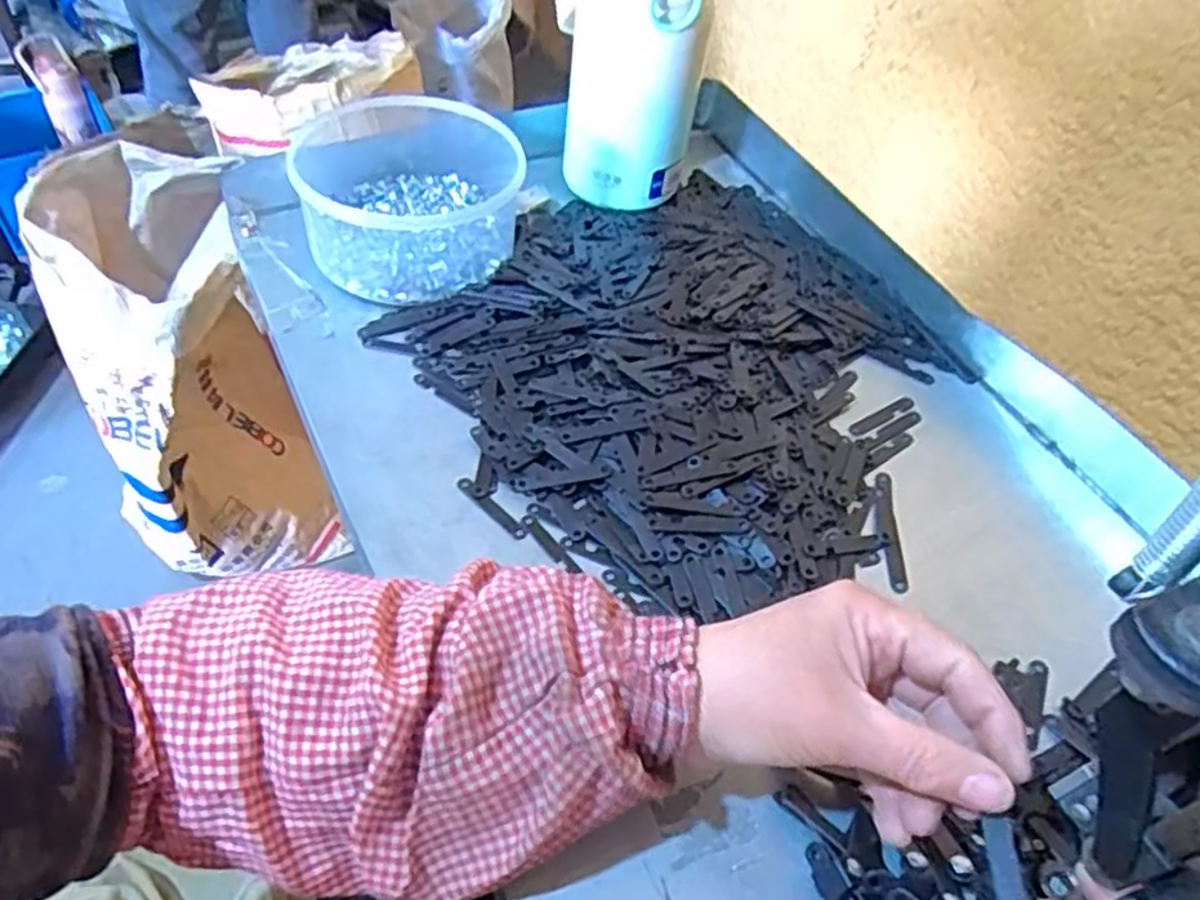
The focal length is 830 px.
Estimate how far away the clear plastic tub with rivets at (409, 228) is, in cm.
55.9
